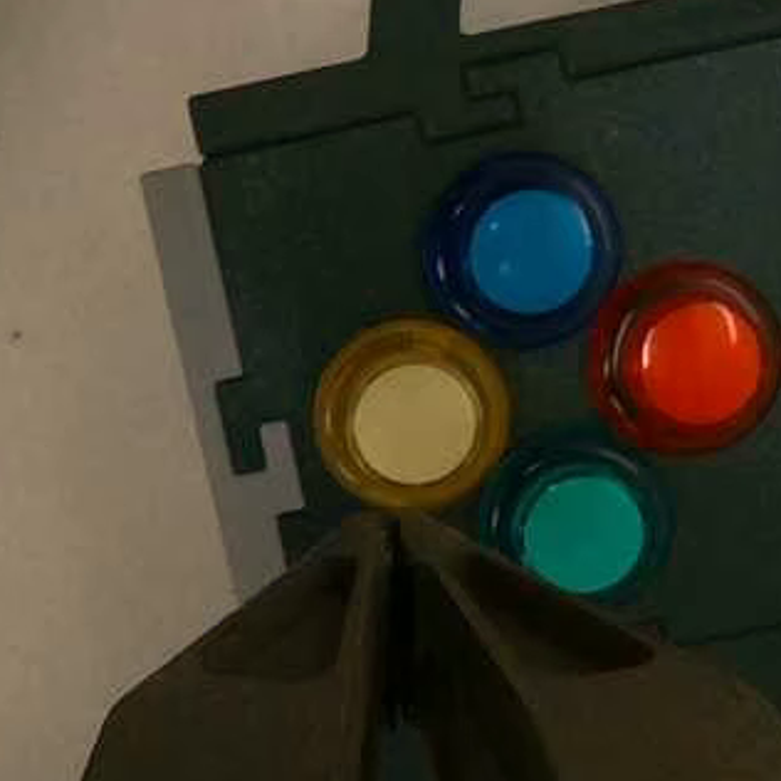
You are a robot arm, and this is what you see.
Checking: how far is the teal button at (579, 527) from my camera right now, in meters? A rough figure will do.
Roughly 0.17 m.

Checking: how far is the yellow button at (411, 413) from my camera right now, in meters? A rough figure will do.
Roughly 0.17 m.

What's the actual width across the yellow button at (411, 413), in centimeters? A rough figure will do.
Roughly 3 cm.

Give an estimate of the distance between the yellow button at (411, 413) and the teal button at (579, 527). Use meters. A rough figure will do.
Roughly 0.03 m.

